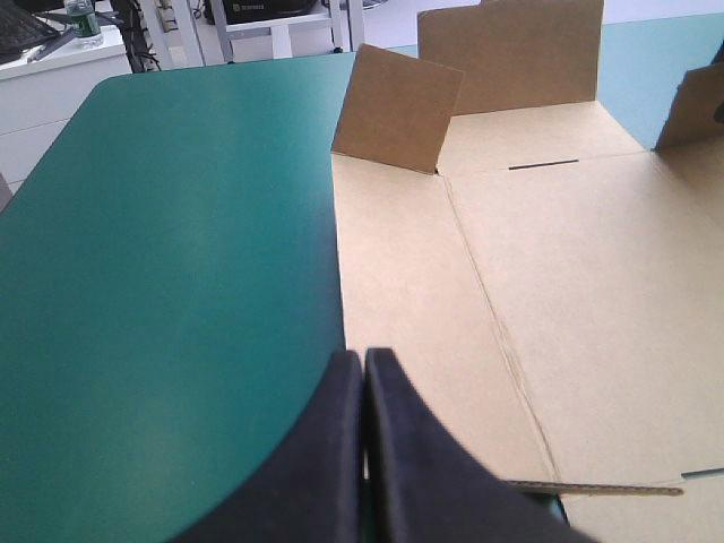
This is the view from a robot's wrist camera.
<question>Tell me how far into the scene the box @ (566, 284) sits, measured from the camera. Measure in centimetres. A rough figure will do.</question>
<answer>37</answer>
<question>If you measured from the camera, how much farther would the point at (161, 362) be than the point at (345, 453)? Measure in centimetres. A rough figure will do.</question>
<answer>27</answer>
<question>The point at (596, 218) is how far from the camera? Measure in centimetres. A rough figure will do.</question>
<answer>42</answer>
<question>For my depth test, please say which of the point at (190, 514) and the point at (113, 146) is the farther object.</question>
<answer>point at (113, 146)</answer>
